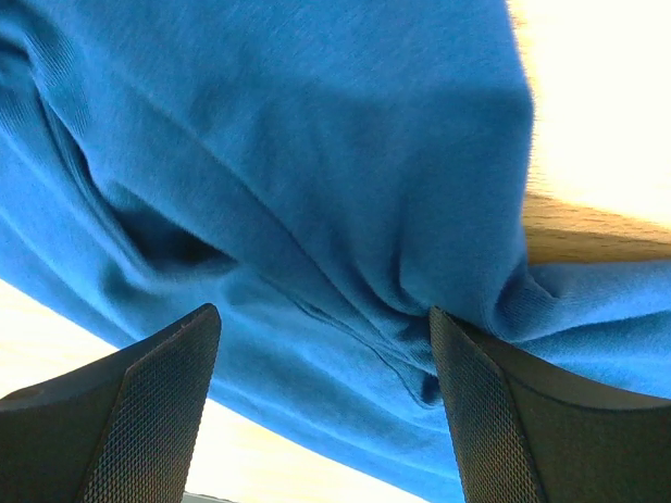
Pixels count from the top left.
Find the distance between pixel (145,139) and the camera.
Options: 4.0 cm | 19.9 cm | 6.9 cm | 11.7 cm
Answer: 11.7 cm
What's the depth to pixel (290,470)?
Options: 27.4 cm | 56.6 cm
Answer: 27.4 cm
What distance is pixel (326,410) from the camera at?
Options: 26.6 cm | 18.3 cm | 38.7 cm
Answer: 18.3 cm
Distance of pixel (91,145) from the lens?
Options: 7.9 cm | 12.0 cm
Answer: 12.0 cm
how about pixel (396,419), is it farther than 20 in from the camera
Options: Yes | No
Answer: No
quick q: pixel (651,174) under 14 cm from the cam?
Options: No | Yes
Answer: Yes
